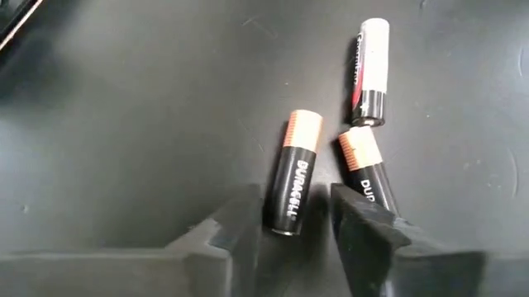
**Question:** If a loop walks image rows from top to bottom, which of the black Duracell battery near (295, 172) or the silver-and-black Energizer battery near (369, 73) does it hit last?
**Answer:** the black Duracell battery

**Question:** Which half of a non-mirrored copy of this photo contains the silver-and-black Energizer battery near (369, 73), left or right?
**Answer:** right

